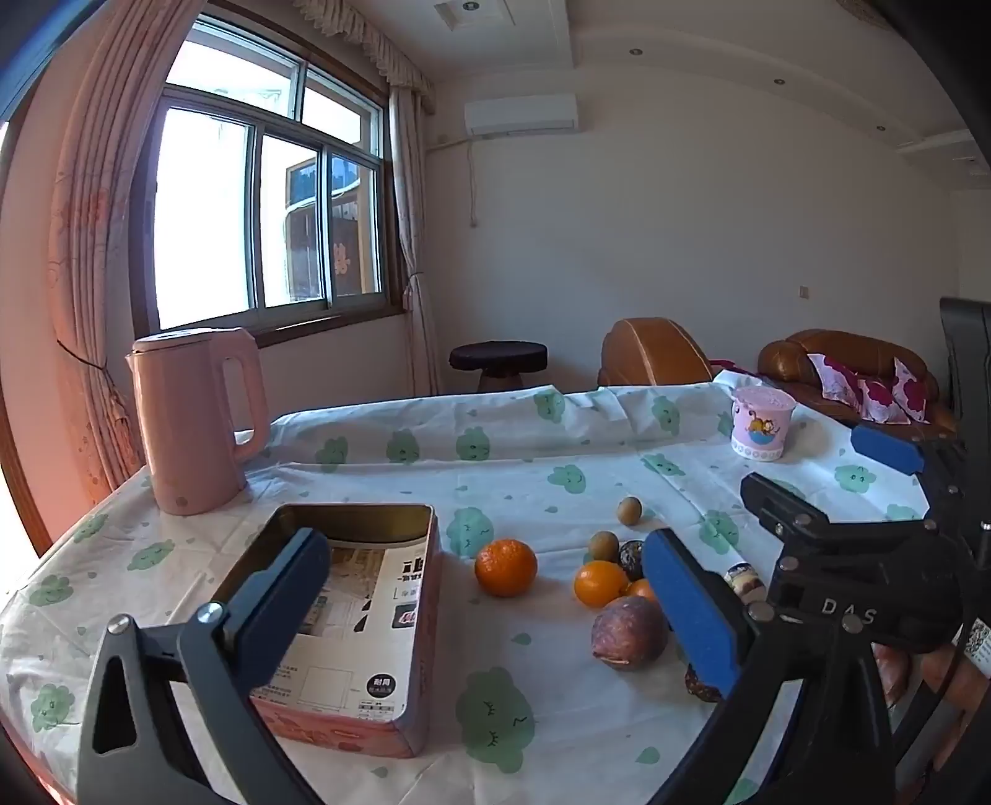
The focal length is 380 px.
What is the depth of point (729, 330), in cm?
223.0
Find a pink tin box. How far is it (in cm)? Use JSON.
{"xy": [349, 686], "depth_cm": 18.3}
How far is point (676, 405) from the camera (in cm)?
51.9
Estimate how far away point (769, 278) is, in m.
2.01
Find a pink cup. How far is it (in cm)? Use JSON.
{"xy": [762, 409], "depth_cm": 40.2}
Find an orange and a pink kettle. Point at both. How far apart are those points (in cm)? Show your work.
Orange: at (507, 563), depth: about 25.9 cm
Pink kettle: at (194, 454), depth: about 35.2 cm
Offset in the image plane: about 36.7 cm
Depth offset = 35.2 - 25.9 = 9.3 cm
Straight-line distance = sqrt(offset in the image plane^2 + depth offset^2) = sqrt(36.7^2 + 9.3^2) = 37.9 cm
